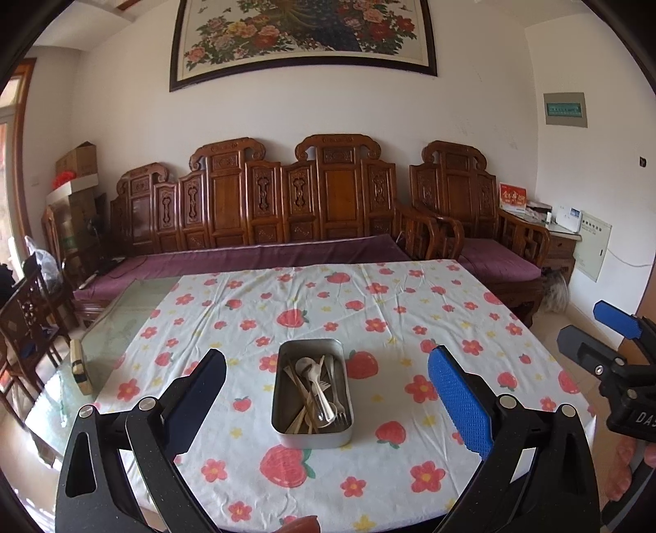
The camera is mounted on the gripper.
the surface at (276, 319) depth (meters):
0.63
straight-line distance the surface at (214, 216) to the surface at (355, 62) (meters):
1.34
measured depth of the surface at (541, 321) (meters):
1.22
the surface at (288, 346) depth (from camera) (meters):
0.48
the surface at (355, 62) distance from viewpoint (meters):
1.14
